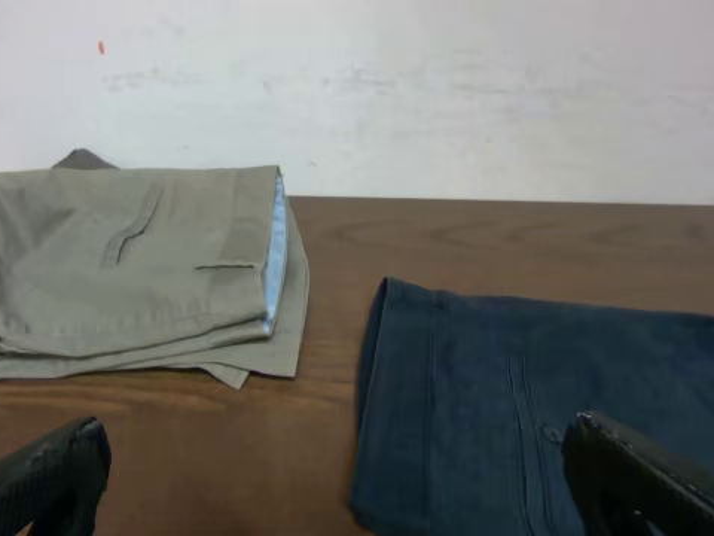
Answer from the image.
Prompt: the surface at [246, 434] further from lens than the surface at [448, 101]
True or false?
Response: False

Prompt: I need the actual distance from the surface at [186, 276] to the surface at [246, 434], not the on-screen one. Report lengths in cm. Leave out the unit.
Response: 11.9

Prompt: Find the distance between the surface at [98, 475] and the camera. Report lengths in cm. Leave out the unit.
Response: 8.9

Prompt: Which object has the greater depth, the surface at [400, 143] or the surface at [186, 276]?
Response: surface at [400, 143]

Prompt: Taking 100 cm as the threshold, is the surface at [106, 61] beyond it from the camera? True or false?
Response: False

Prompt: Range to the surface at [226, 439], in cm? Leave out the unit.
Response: 28.9

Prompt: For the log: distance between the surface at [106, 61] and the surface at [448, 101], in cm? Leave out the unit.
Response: 37.6

